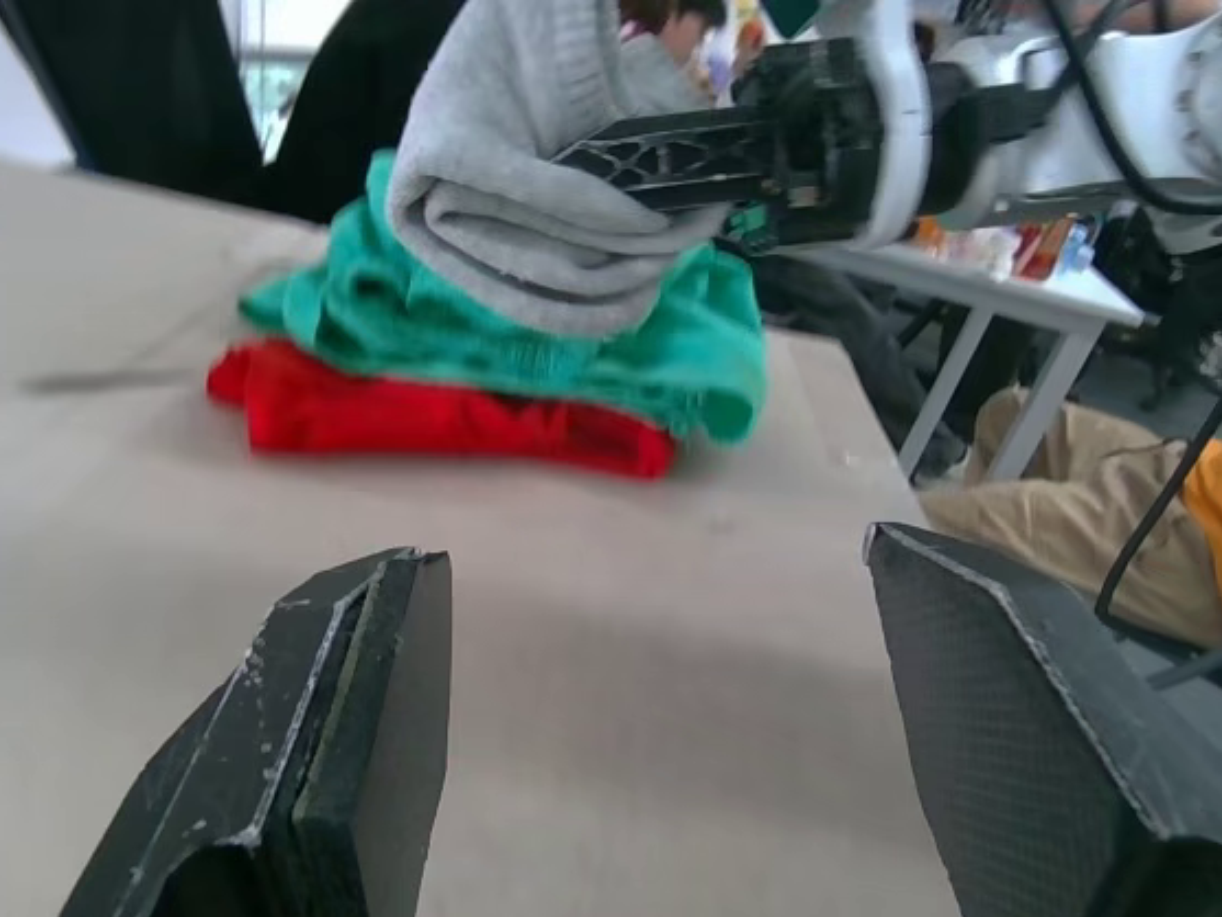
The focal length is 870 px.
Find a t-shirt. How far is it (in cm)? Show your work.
Location: (435, 415)
Endpoints: (206, 392), (642, 420)
Span in pixels = sqrt((642 - 206)^2 + (420 - 392)^2) = 437 px
True span ≈ 17.8 cm
Distance = focal length * true span / span in pixels = 870 * 17.8 / 437 = 35.4 cm
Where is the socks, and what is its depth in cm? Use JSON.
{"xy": [547, 178], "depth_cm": 22.6}
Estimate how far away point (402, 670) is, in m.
0.07
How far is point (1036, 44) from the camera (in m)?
0.25
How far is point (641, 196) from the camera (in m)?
0.24
